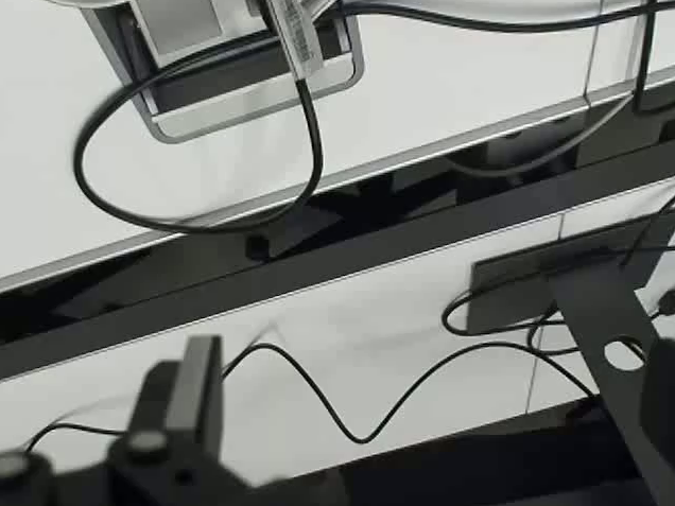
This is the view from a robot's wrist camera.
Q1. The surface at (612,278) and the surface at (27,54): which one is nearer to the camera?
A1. The surface at (27,54).

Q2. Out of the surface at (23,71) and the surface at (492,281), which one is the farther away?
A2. The surface at (492,281).

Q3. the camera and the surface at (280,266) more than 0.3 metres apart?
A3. Yes.

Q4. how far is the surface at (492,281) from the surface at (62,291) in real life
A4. 0.474 metres.

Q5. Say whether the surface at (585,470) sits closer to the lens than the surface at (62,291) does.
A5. No.

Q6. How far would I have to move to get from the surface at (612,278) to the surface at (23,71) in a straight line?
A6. 0.665 metres.

